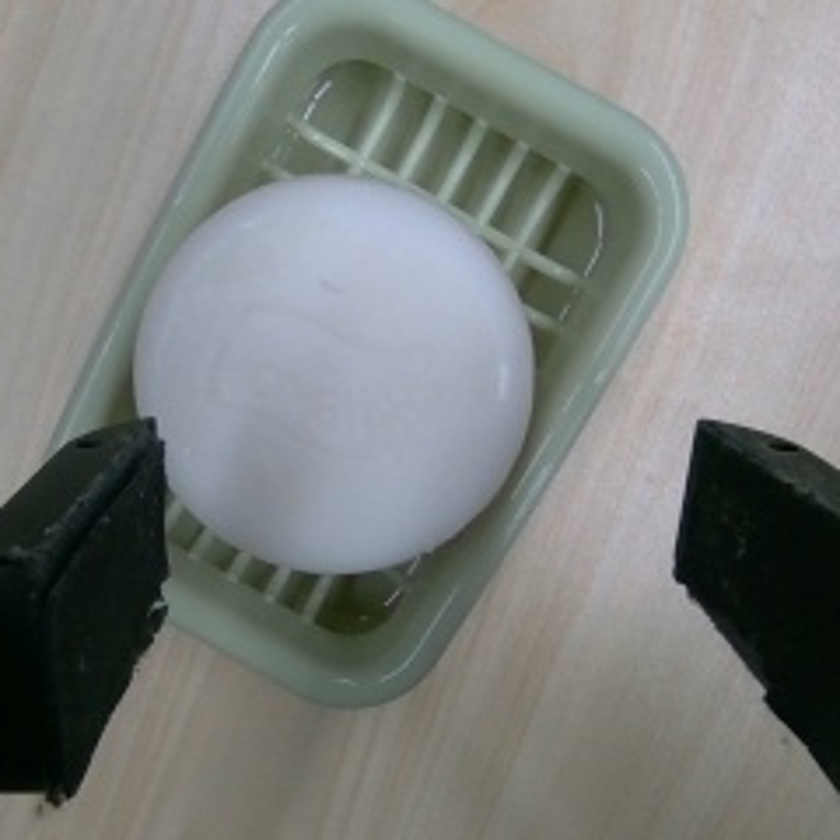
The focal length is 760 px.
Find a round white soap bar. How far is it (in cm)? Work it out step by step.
Pixel: (334, 344)
Edges: (246, 196), (425, 552)
Size in the image = sqrt((425 - 246)**2 + (552 - 196)**2) = 398 px
Actual size ~ 6.3 cm
Depth = focal length * actual size / size in the image = 760 * 6.3 / 398 = 12.0 cm
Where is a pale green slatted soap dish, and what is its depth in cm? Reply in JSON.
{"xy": [376, 92], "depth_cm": 15.5}
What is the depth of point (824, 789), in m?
0.174
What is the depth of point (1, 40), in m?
0.165
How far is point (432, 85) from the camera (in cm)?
14.7
